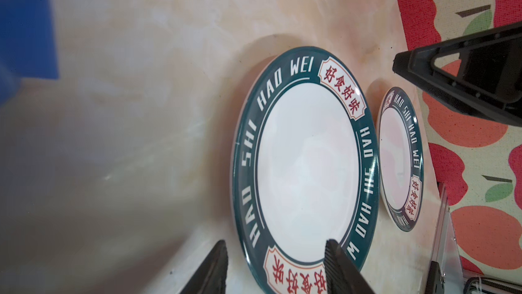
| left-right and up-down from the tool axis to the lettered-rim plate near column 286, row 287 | 1 centimeter to the right, 5 centimeters down |
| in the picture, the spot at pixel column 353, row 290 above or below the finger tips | below |
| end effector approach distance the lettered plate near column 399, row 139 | 21 centimeters |
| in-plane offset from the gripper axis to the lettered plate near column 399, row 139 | 19 centimeters to the right, 7 centimeters down |
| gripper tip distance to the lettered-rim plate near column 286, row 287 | 5 centimeters |
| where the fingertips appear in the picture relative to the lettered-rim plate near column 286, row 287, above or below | above |
